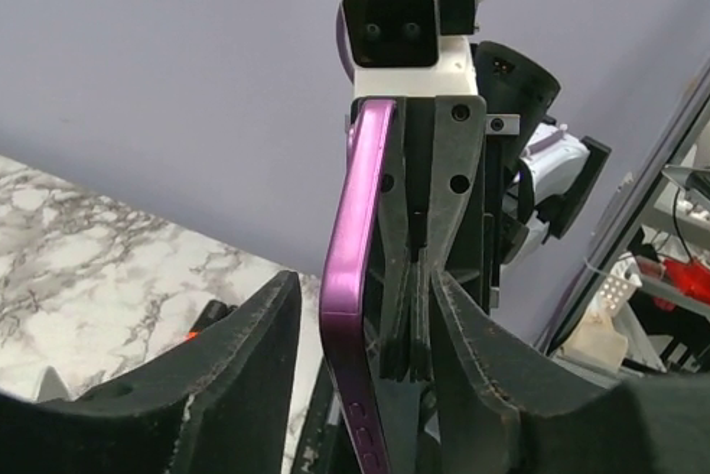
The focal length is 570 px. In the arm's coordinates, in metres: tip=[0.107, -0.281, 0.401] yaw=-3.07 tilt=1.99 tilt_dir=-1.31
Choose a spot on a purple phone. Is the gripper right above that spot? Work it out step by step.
Purple phone: at (348, 255)
Going straight down, the gripper lands: below the image
Offset right in the image ≈ -0.010 m
Offset up in the image ≈ -0.034 m (as if seen from straight overhead; perspective puts the point's pixel above the landing spot)
Image right, in the arm's axes = (cos(yaw), sin(yaw)) = (cos(-3.07), sin(-3.07)) = (-0.997, -0.072)
Image up, in the arm's axes = (-sin(yaw), cos(yaw)) = (0.072, -0.997)
Move = offset right · image right + offset up · image up = -0.010 · (-0.997, -0.072) + (-0.034) · (0.072, -0.997) = (0.008, 0.035) m
Goal = tip + move = (0.107, -0.281) + (0.008, 0.035) = (0.115, -0.246) m
Distance to move = √(0.008² + 0.035²) = 0.036 m
Lined up (within 0.02 m)? 0.036 ≥ 0.02, so no
